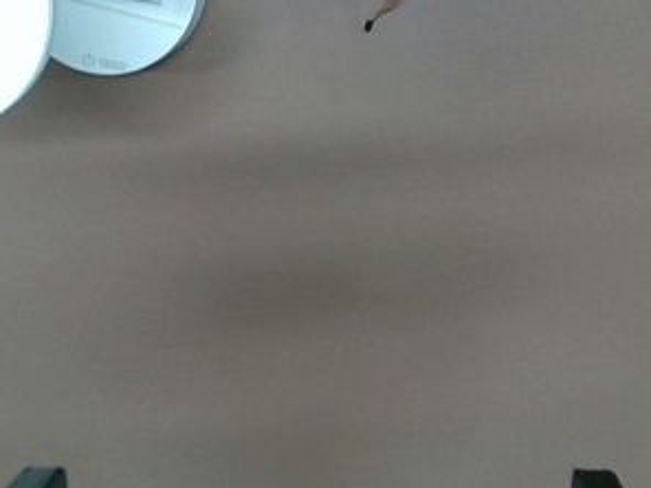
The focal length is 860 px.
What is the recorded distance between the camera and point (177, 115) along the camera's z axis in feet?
1.908

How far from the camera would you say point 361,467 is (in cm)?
67.1

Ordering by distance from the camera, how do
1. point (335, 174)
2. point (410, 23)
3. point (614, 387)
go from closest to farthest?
point (410, 23) → point (335, 174) → point (614, 387)

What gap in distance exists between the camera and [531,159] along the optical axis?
0.586m

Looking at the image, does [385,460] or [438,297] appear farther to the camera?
[385,460]

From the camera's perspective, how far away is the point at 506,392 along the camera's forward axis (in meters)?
0.646

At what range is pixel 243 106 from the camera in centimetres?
57.8

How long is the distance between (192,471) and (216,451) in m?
0.026

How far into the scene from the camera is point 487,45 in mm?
560

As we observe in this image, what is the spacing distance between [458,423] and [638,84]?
0.284 metres

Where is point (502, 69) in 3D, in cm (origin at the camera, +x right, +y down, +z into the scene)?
(12.0, -11.9, 56.5)

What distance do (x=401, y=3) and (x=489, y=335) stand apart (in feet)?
0.820

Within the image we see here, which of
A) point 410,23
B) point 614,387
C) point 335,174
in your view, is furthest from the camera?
point 614,387

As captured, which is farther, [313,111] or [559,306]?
[559,306]

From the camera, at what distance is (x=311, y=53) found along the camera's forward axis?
565 mm

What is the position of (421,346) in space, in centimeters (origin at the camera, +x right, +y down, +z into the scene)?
(7.1, 7.4, 63.5)

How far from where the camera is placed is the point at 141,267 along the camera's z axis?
61.9cm

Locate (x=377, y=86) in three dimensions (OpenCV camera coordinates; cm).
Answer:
(3.5, -10.7, 57.1)

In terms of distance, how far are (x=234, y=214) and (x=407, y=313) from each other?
0.145m

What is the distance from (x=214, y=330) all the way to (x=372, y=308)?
0.116m

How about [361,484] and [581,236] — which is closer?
[581,236]

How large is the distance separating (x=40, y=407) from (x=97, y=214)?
0.526 feet

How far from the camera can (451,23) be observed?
21.88 inches
